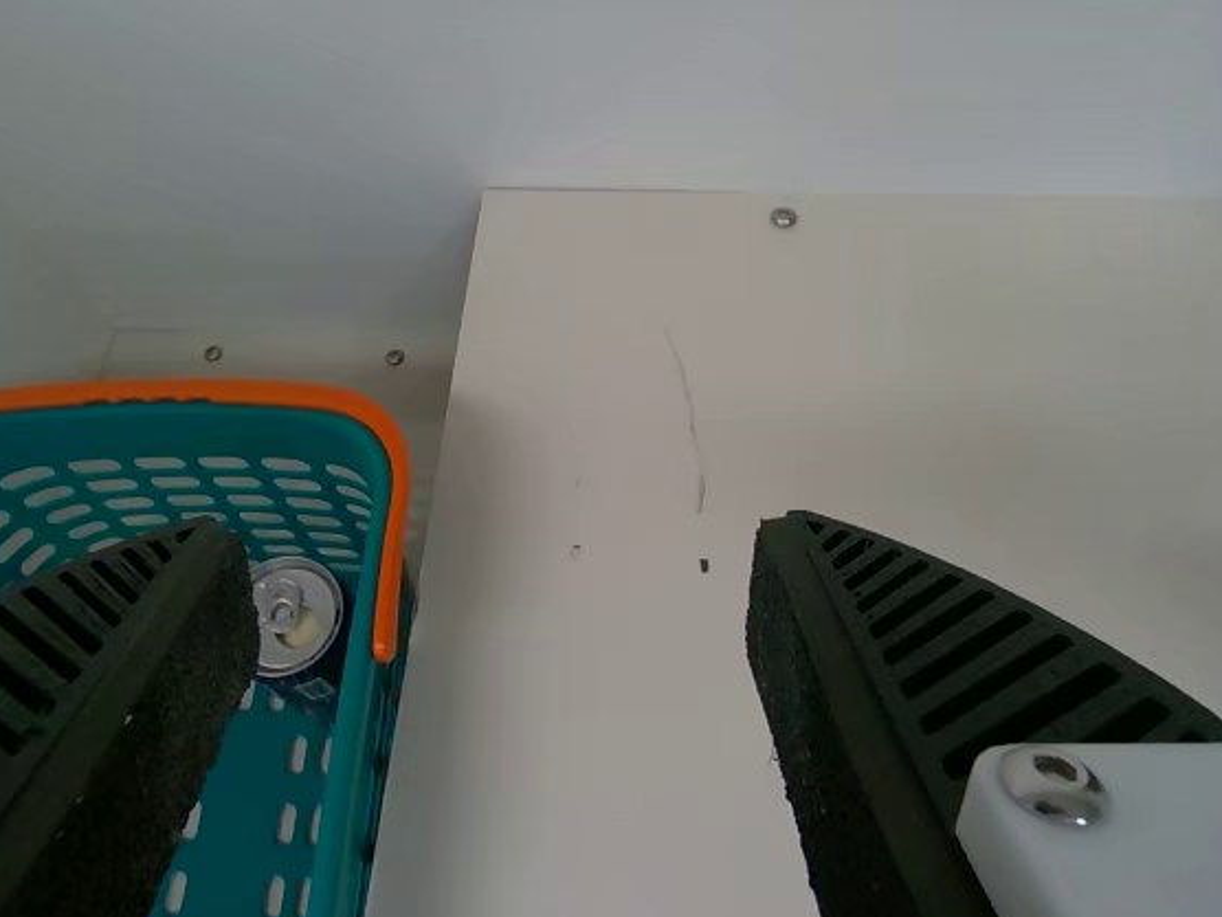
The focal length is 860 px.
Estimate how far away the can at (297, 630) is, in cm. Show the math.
Physical size ≈ 6.7 cm
Endpoints: (297, 559), (297, 704)
Size in the image = 704 - 559 = 145 px
Depth = focal length * physical size / size in the image = 860 * 6.7 / 145 = 39.7 cm
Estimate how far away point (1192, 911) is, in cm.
5.7
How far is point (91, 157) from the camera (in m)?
0.49
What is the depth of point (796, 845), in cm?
32.8
